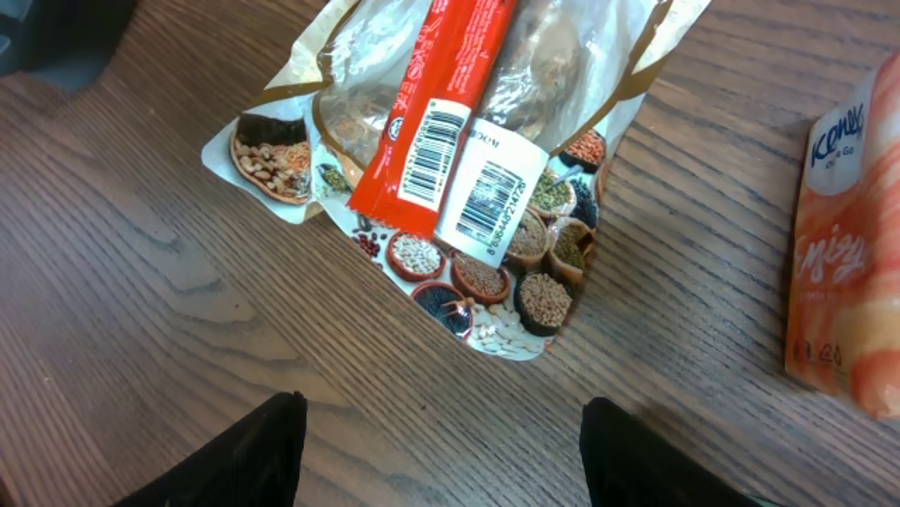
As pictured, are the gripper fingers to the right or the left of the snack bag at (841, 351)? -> Left.
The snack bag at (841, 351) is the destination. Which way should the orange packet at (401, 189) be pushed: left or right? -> Right.
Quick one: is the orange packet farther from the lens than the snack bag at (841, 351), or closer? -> Farther.
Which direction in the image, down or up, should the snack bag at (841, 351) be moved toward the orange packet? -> Up.
